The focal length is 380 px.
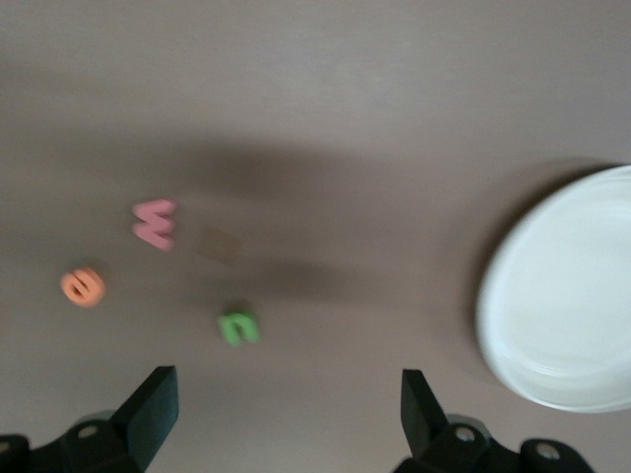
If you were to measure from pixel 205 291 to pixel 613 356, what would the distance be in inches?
13.07

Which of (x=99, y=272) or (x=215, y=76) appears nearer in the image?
(x=215, y=76)

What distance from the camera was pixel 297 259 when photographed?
28.2 cm

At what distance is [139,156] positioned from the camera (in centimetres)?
25.6

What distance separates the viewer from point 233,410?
1.052ft

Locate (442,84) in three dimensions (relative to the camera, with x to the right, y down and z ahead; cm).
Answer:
(8.1, -10.1, 24.9)

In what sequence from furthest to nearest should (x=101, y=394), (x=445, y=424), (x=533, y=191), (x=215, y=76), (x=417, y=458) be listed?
(x=101, y=394) → (x=533, y=191) → (x=215, y=76) → (x=445, y=424) → (x=417, y=458)

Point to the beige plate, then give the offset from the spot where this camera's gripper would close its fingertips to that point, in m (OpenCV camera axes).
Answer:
(566, 296), offset (0.203, -0.015, 0.129)

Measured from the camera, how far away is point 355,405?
0.323 metres

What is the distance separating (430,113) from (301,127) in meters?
0.087

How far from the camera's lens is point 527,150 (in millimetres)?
263

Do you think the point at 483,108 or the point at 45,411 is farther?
the point at 45,411

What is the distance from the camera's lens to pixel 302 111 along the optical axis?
251mm

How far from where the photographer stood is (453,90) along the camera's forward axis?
0.250 meters

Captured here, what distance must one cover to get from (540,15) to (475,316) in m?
0.213

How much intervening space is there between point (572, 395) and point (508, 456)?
0.268 metres

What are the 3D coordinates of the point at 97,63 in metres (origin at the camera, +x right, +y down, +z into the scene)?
(-0.139, -0.110, 0.238)

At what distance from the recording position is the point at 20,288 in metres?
0.281
